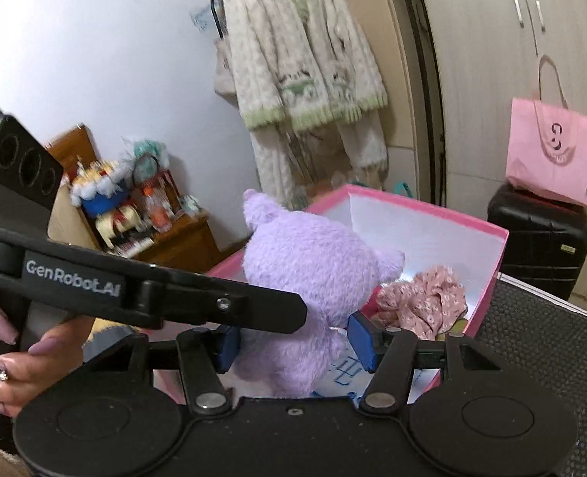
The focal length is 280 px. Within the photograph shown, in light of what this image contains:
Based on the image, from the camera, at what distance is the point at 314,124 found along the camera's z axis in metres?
0.873

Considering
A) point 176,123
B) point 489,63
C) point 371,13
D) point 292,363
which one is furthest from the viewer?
point 176,123

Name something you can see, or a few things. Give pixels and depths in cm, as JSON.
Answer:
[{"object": "cluttered wooden table", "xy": [175, 240], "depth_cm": 101.6}, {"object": "black suitcase", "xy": [537, 235], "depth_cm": 57.4}, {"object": "pink floral cloth", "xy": [426, 301], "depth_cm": 23.0}, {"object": "pink box", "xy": [414, 205], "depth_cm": 28.1}]

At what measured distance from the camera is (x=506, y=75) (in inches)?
22.69

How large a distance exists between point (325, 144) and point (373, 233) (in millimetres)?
1076

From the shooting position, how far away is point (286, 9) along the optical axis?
70.1cm

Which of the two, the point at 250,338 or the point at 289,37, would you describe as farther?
the point at 289,37

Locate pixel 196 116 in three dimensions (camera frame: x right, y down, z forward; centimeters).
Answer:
(-47.2, -60.0, 126.6)

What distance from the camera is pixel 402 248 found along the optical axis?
321 millimetres

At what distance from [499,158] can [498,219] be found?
0.240 metres

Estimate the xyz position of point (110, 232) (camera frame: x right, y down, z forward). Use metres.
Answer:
(-0.716, -0.030, 0.963)

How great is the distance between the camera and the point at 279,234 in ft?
0.464

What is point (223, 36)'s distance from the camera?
1.049 metres

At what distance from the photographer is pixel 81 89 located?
34.24 inches

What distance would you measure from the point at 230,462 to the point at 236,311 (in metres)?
0.066

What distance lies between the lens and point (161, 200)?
3.385 ft

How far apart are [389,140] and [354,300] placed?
116.8 centimetres

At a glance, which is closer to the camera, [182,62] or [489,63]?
[489,63]
